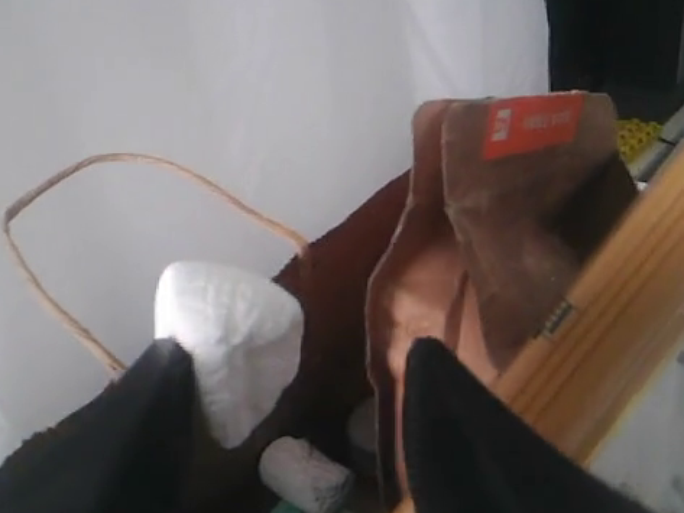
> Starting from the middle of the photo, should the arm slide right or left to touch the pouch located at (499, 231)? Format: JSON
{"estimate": "right"}
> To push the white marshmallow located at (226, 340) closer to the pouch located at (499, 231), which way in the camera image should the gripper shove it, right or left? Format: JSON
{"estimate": "right"}
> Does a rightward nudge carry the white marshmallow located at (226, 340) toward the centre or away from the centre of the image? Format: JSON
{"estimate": "toward the centre"}
